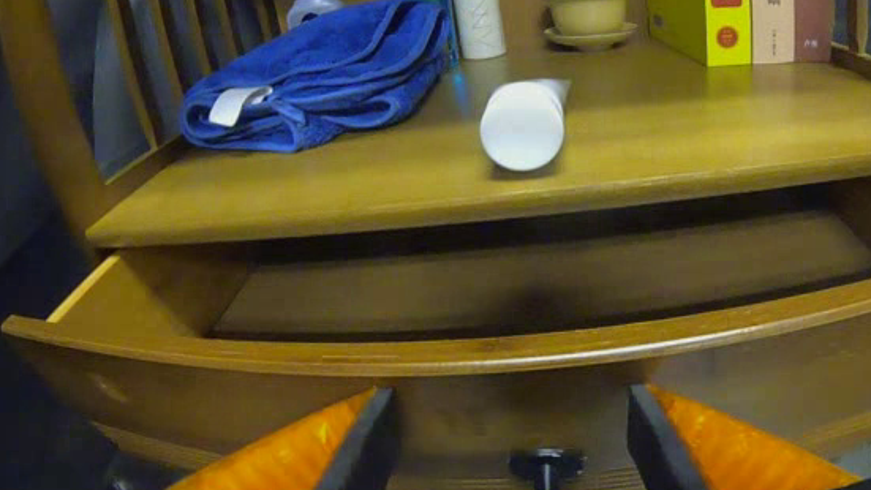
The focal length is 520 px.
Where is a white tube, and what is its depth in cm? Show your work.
Position in the image: (525, 122)
Opposite edges: (479, 121), (564, 129)
Apparent span = sqrt((564 - 479)^2 + (129 - 121)^2) = 85 px
Physical span: about 3.8 cm
Depth = focal length * physical span / apparent span = 520 * 3.8 / 85 = 23.2 cm
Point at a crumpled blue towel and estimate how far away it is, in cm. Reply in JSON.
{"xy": [326, 78], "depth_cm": 31.9}
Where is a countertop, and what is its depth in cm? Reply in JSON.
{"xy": [721, 141], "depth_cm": 24.9}
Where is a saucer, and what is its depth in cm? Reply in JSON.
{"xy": [588, 41], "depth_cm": 48.2}
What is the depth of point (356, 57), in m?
0.33
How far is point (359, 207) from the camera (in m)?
0.24
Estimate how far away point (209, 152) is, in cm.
35.0
